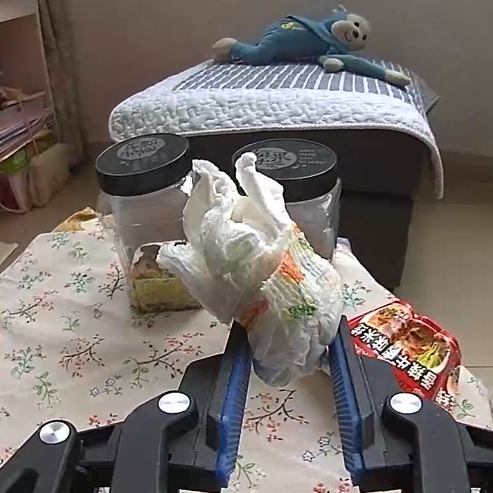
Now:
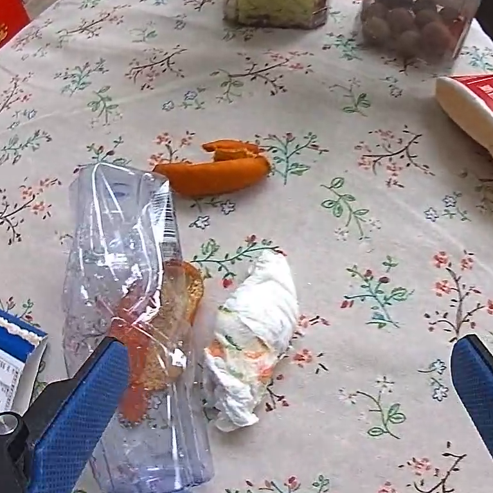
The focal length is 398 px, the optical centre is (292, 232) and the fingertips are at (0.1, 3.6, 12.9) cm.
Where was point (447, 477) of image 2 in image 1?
out of view
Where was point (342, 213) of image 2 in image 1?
[233, 469]
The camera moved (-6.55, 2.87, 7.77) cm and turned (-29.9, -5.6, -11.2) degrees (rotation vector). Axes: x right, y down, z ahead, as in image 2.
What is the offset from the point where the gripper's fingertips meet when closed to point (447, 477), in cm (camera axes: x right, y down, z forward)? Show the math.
Match in image 1: out of view, so can't triangulate
Depth by eye ≈ 17.3 cm
Right of the camera ≈ 8.3 cm
Down from the camera ≈ 13.2 cm
From the fingertips = (right, down, depth) - fingertips = (8.3, 13.2, 17.3) - (0.1, 3.6, 12.9) = (8.2, 9.6, 4.4) cm
Would closing now pinch that exact spot? no
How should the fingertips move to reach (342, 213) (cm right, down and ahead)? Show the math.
Match in image 1: (233, 469)
Lens distortion: too large to triangulate
Depth by eye ≈ 24.0 cm
Right of the camera = (x - centre x) · depth / focal length = (342 - 292) · 24.0 / 398 = 3.0 cm
Down from the camera = (y - centre y) · depth / focal length = (213 - 232) · 24.0 / 398 = -1.1 cm
From the fingertips = (right, down, depth) - fingertips = (3.0, -1.1, 24.0) - (0.1, 3.6, 12.9) = (2.9, -4.7, 11.1) cm
Would closing now pinch that exact spot? no
